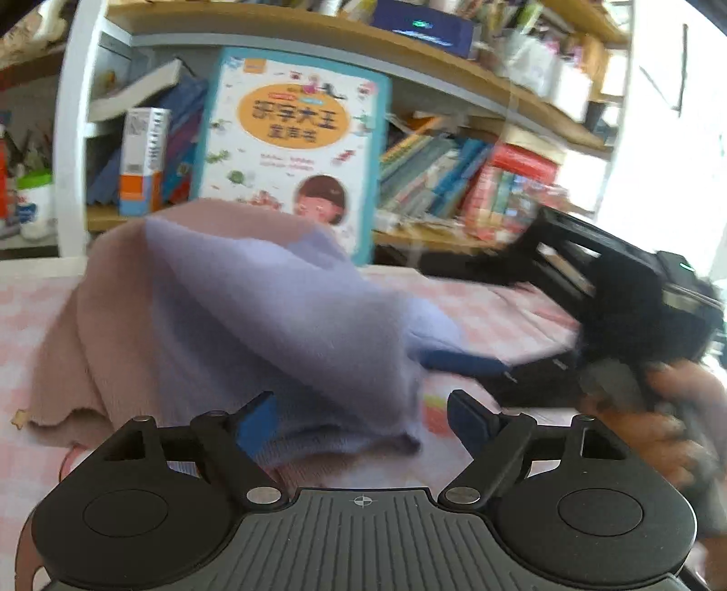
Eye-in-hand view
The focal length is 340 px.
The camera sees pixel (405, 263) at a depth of 20.4in.
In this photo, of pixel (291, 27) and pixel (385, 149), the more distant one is pixel (385, 149).
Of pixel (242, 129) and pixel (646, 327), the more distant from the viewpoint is pixel (242, 129).
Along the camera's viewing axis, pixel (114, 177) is 14.1in out.
